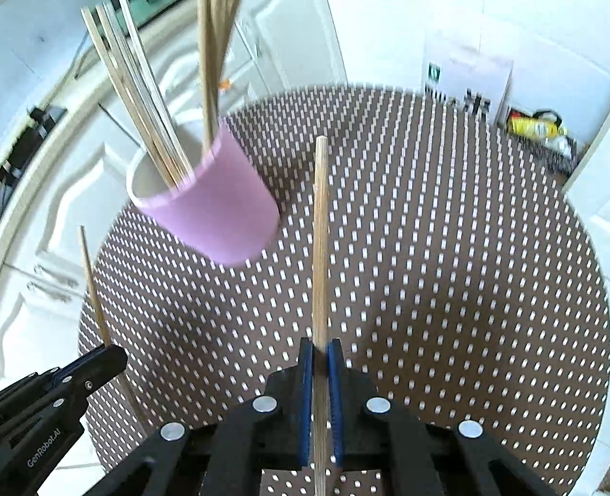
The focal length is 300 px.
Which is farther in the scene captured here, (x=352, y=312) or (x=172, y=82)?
(x=172, y=82)

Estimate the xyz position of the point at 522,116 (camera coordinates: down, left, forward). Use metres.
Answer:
(-0.430, -0.663, 0.672)

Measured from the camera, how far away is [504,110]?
2.323 feet

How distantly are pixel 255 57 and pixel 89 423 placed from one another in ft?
3.06

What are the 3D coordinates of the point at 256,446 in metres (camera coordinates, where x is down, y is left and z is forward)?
(0.047, 0.012, 0.059)

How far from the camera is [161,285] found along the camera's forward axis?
28.1cm

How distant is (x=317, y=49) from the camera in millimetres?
915

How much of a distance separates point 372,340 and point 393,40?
3.192ft

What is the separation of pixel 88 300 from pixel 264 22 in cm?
83.6

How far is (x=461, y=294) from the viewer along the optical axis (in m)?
0.20

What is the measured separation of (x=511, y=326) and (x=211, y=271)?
10.37 inches

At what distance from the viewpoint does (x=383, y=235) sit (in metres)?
0.24

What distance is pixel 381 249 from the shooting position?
0.23 meters

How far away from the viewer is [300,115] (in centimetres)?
32.1

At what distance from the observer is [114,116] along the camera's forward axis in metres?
0.52

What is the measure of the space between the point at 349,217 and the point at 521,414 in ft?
0.71

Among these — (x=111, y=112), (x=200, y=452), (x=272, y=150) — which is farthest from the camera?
(x=111, y=112)

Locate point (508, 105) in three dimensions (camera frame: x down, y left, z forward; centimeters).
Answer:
(-46.3, -62.2, 68.5)

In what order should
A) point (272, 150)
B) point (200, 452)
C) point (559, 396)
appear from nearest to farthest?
1. point (200, 452)
2. point (559, 396)
3. point (272, 150)

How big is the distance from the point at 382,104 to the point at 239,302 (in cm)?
25.7

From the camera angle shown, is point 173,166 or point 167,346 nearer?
point 173,166

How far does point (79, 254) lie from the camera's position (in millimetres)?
590
